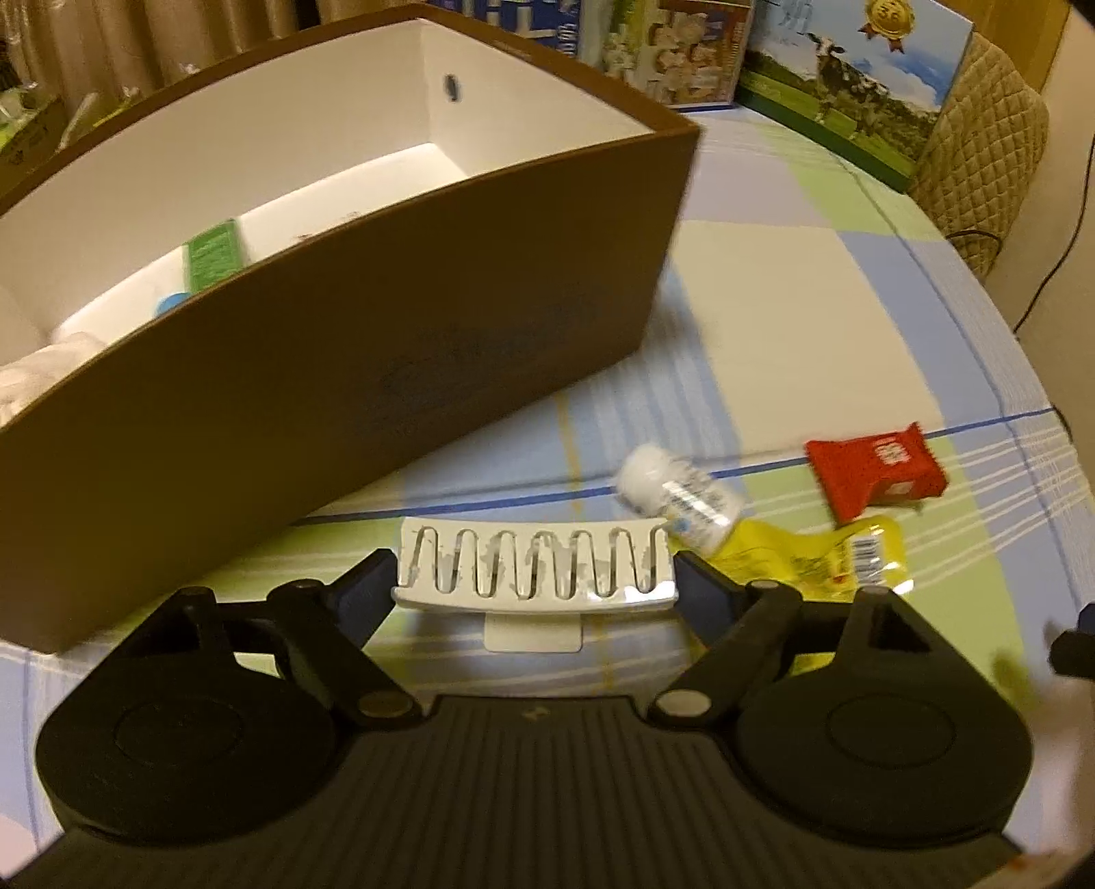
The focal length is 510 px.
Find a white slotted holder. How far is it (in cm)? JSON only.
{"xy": [534, 578], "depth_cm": 14.0}
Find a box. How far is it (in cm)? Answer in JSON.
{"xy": [397, 165], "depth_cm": 31.7}
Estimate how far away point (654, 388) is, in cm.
22.8
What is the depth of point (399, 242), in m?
0.12
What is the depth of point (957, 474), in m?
0.21
